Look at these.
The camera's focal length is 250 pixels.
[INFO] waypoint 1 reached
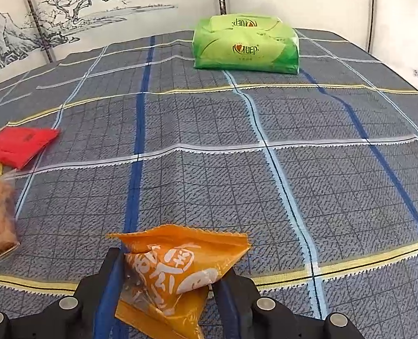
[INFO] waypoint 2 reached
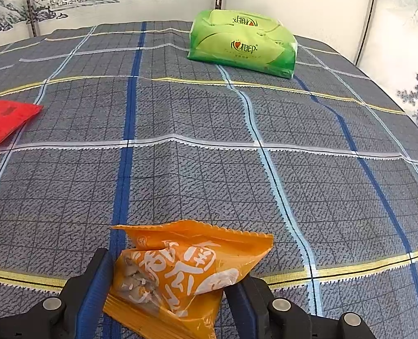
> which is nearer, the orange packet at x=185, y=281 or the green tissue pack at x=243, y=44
orange packet
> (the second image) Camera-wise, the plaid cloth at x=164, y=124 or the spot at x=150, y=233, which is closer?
spot at x=150, y=233
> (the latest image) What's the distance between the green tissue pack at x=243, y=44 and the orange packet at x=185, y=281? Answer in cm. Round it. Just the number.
28
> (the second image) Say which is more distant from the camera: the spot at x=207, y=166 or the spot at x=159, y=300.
spot at x=207, y=166
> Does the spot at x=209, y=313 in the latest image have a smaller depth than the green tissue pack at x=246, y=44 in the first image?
yes
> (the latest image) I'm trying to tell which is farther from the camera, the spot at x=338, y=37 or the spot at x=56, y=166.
spot at x=338, y=37
